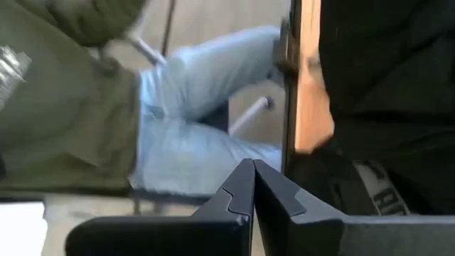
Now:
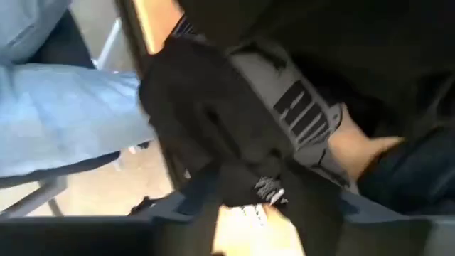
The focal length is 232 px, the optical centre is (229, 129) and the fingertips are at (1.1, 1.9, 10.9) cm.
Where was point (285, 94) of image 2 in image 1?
[381, 192]
